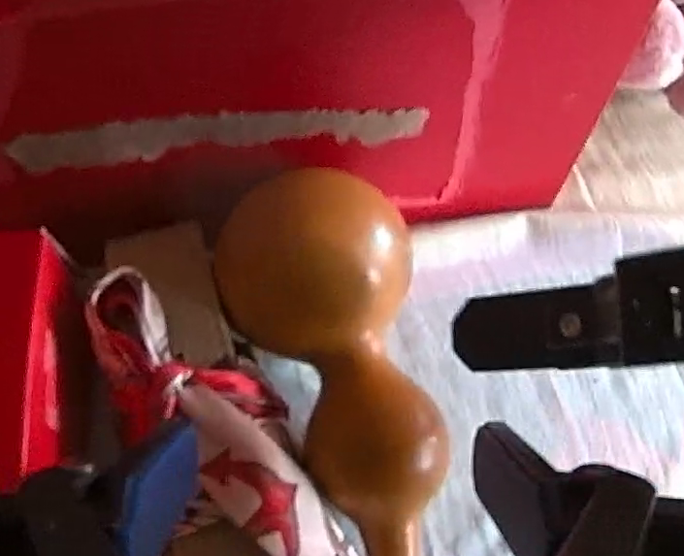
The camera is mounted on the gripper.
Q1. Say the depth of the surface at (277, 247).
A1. 0.187 m

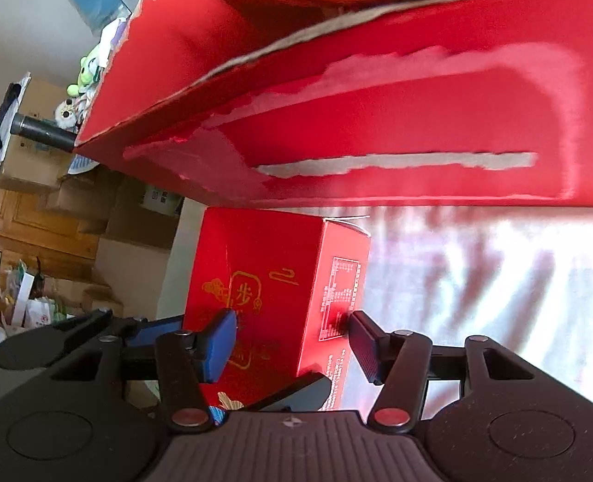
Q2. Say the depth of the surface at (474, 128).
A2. 0.089 m

